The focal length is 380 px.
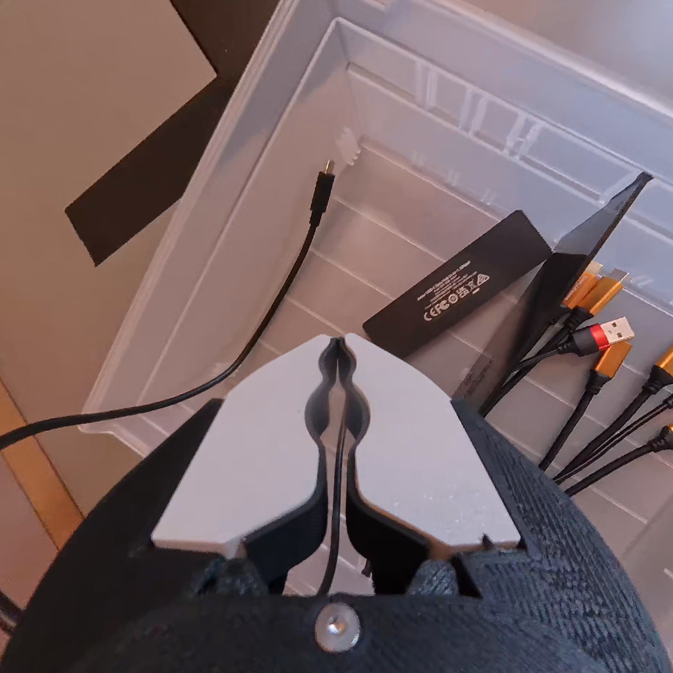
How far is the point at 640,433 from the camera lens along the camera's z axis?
0.691 feet

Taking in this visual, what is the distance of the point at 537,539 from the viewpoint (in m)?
0.06

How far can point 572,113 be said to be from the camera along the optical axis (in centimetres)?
14.2

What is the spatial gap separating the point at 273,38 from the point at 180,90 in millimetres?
154

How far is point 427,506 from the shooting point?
0.07 metres

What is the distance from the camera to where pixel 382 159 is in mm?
241

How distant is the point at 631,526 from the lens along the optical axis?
21.0cm

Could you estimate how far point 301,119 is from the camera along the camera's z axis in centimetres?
18.7

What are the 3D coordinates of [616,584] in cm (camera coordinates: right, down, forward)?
(4.3, 3.8, 5.5)

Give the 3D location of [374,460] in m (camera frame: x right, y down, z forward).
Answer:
(0.008, 0.026, 0.077)

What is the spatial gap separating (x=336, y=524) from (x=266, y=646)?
0.21 meters

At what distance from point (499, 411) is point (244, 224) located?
0.582ft

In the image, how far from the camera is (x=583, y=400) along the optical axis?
0.21 m

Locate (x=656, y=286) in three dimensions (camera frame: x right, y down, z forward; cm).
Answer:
(16.9, -2.4, 20.3)

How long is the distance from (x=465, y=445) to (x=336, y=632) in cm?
4.5

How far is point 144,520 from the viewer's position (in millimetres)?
65

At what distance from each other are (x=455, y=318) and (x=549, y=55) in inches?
4.86
